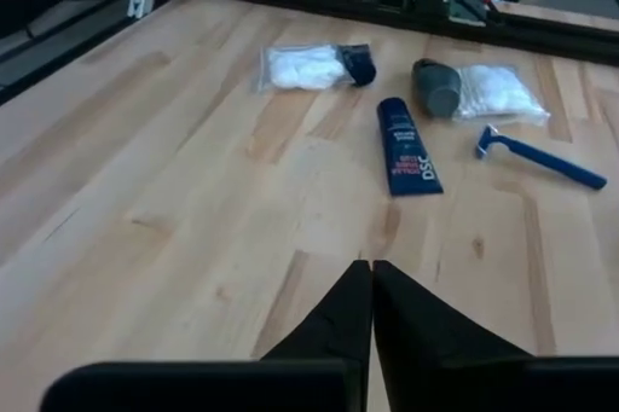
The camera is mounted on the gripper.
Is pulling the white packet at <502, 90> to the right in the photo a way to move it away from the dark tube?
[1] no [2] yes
2
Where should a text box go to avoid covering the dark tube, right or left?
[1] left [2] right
1
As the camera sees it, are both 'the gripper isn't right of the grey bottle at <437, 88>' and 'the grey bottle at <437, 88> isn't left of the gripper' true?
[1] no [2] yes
2
